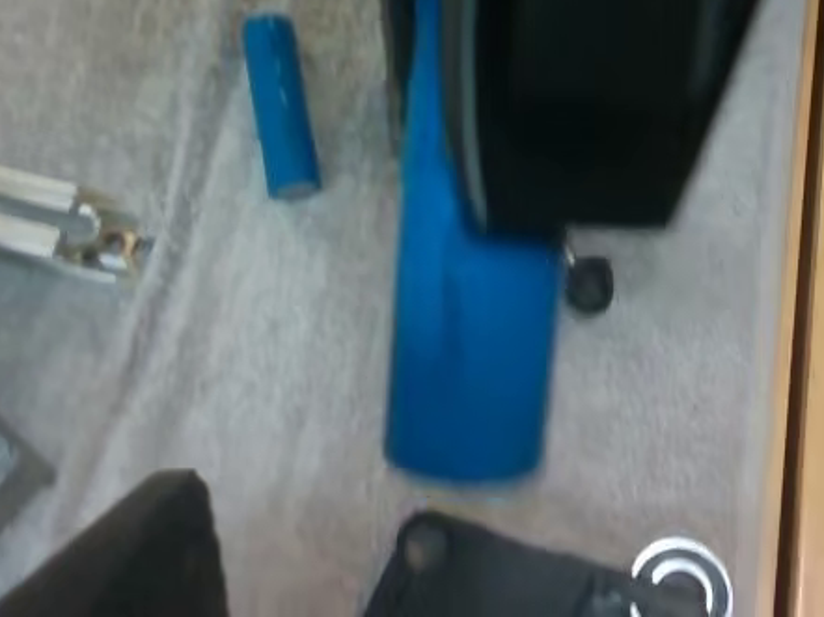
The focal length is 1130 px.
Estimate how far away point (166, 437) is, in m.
0.36
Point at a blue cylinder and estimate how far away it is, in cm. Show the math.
Position in the image: (269, 38)
Edge pixels: (264, 16), (296, 196)
Apparent span = √((296 − 264)² + (196 − 16)²) = 183 px
True span ≈ 6.5 cm
Distance = focal length × true span ÷ apparent span = 1130 × 6.5 ÷ 183 = 40.1 cm
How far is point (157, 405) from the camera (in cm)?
36.3
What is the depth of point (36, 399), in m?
0.36
